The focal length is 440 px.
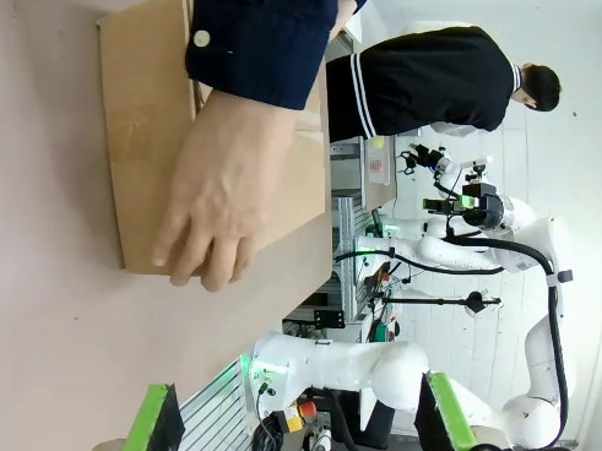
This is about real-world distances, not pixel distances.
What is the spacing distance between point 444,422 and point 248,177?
24.3 cm

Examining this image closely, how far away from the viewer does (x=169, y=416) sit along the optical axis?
123mm

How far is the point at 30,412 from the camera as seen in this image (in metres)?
0.330

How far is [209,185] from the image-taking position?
0.326 m

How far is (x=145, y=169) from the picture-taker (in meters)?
0.390

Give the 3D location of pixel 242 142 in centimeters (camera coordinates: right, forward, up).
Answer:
(-4.1, 31.3, 5.9)

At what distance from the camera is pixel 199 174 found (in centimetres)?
32.4

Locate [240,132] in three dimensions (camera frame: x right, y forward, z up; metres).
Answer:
(-0.042, 0.310, 0.066)

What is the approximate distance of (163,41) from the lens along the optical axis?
1.146 feet

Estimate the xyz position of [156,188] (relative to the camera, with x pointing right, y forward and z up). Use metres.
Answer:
(-0.131, 0.391, 0.035)

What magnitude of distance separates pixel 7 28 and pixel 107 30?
0.097 metres

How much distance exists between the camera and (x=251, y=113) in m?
0.304

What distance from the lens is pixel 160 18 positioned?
346 mm

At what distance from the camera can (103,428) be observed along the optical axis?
439 millimetres
